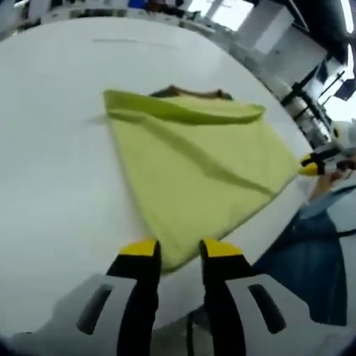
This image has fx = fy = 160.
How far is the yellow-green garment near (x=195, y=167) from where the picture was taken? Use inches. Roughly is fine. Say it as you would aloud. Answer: seven inches
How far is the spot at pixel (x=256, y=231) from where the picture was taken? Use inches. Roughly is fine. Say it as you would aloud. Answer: seven inches
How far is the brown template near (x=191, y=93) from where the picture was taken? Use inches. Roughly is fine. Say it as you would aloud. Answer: ten inches
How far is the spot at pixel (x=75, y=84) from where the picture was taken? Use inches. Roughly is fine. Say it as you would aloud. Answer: seven inches
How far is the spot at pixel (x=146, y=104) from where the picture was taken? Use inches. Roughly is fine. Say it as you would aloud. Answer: seven inches
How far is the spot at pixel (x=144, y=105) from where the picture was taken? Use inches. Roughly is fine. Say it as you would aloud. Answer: seven inches
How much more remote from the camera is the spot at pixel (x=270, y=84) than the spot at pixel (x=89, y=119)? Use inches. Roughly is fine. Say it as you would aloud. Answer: one hundred twenty-five inches
